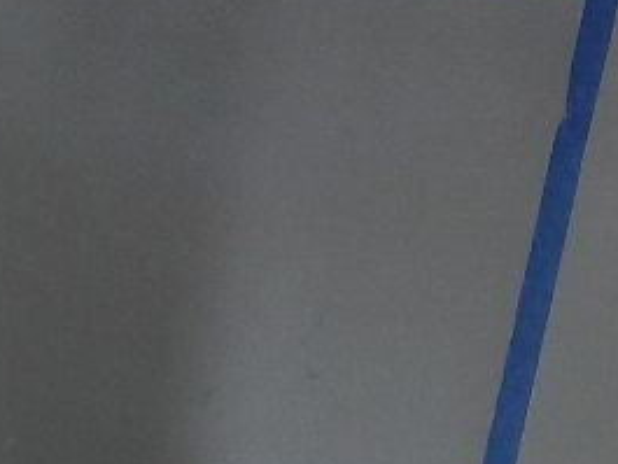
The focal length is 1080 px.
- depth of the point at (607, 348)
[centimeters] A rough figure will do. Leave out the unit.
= 34
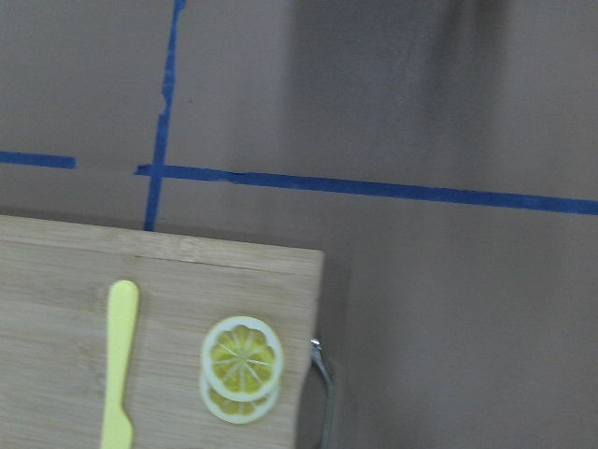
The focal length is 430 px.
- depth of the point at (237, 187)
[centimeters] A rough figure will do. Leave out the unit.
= 33
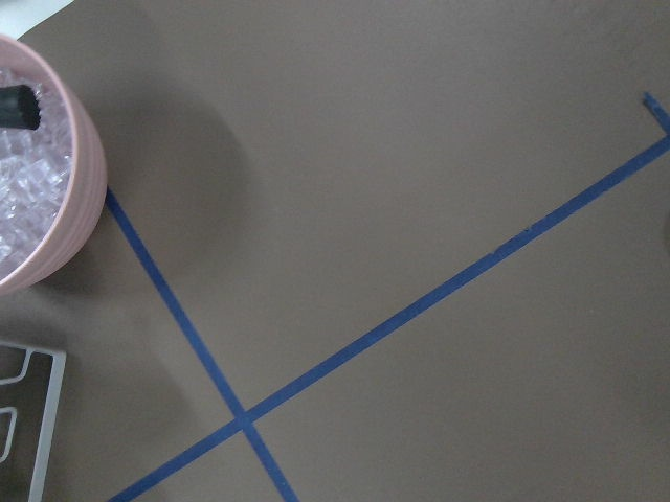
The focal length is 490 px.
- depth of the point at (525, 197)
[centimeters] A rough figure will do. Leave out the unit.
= 37
